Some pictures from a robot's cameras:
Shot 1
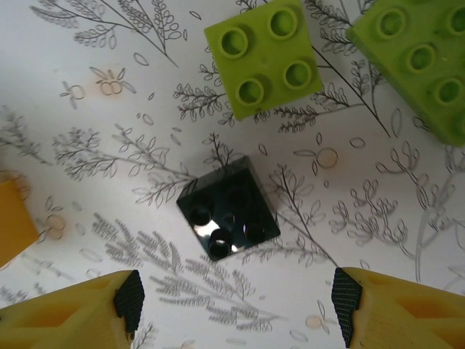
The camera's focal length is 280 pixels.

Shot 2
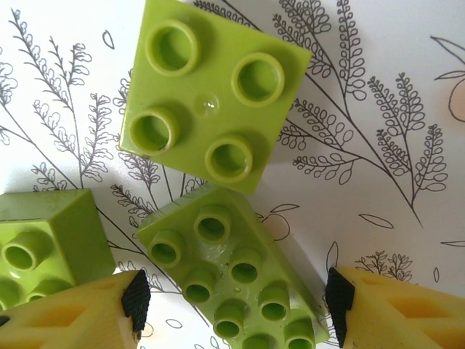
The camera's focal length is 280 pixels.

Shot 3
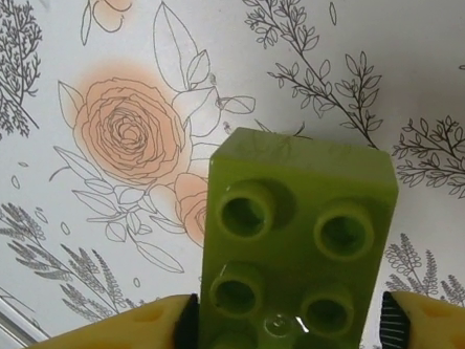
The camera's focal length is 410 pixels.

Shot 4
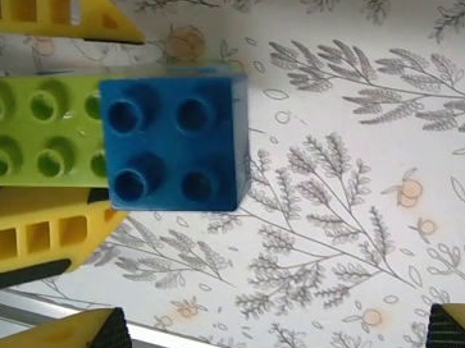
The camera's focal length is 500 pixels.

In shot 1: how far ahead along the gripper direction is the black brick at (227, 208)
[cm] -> About 2.4 cm.
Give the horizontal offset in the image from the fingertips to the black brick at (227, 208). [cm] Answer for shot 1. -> Left: 0.4 cm.
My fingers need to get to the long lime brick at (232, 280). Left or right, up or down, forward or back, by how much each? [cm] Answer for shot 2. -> Left: 0.2 cm; up: 1.1 cm; back: 1.0 cm.
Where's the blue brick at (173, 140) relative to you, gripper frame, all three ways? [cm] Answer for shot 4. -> Left: 2.7 cm; up: 1.5 cm; forward: 5.2 cm.
